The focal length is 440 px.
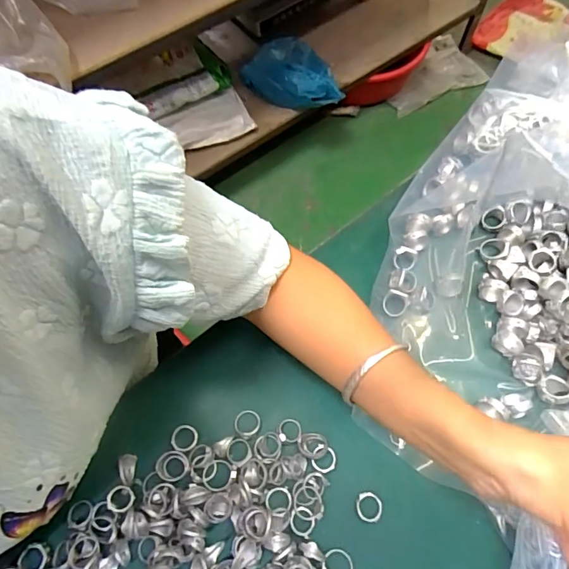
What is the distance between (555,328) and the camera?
0.409 meters

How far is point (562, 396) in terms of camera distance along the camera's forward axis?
0.388 m

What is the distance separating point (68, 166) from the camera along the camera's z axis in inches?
7.46

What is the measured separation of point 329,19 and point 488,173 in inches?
43.31

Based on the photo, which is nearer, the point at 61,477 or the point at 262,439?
the point at 61,477

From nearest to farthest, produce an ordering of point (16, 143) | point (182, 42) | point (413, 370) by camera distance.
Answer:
1. point (16, 143)
2. point (413, 370)
3. point (182, 42)

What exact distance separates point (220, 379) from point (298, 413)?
0.262 ft

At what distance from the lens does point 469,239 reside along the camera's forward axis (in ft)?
1.548

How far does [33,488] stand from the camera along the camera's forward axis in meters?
0.241

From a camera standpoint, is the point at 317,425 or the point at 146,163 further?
the point at 317,425

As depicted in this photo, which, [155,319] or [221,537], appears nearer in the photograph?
[155,319]

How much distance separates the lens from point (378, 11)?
1.294 meters

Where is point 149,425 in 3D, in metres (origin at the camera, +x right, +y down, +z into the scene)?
(-0.121, 0.127, 0.392)

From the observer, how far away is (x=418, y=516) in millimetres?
364

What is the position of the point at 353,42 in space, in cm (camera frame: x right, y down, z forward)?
(20.6, -72.7, 130.8)

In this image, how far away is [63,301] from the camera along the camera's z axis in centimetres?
22.4

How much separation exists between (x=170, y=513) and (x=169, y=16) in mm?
853

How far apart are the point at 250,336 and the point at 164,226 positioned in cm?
22.2

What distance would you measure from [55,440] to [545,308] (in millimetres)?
419

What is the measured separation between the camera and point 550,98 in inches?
20.46

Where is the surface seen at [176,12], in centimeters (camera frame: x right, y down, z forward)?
(-20.7, -52.1, 83.5)

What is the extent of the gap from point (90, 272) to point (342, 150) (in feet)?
4.198

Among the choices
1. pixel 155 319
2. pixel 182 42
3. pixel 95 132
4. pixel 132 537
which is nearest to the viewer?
pixel 95 132
